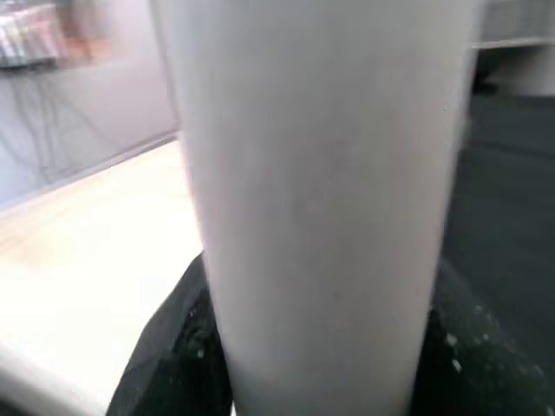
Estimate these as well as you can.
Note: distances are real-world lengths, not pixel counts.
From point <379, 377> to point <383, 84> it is 4.4 cm.
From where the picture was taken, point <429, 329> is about 5.8 cm away.
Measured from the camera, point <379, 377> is 5.5 cm away.
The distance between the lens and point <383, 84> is 4.2 cm.
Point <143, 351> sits 5.9 cm from the camera.
